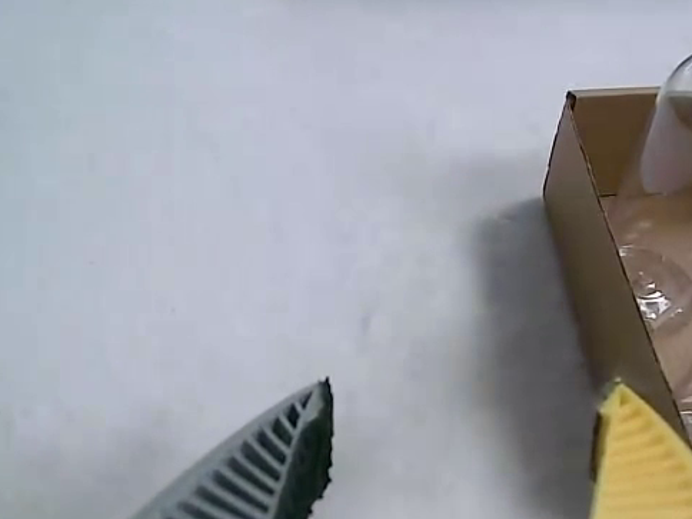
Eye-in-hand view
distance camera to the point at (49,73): 384 millimeters
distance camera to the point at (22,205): 317 millimeters
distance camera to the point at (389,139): 332 millimeters
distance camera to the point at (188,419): 241 millimeters
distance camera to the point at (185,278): 283 millimeters
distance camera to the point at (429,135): 332 millimeters
